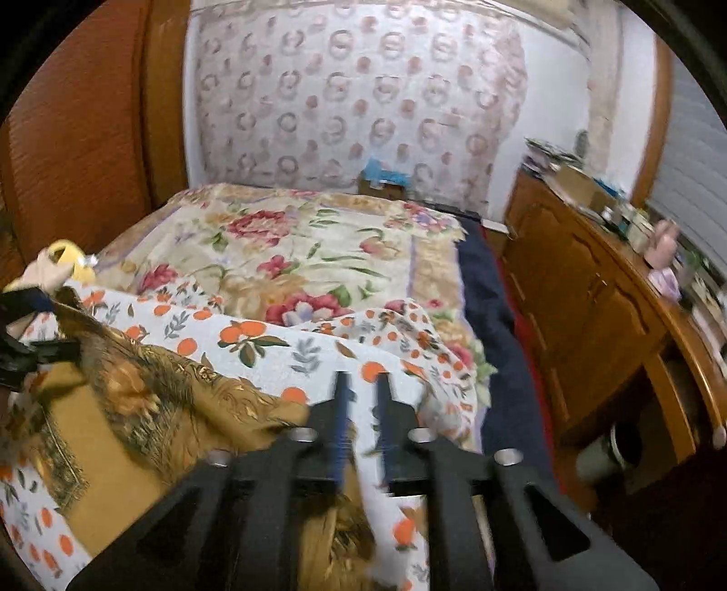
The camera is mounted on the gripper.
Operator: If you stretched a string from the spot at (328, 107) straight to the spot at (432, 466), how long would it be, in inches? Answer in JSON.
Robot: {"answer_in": 75.7}
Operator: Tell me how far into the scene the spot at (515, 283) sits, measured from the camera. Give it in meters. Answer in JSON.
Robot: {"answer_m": 1.565}
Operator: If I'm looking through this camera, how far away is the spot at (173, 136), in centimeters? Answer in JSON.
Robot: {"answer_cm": 137.3}
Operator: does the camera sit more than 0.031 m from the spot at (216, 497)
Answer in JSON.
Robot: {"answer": true}
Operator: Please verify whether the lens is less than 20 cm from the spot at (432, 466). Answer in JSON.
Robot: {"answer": true}
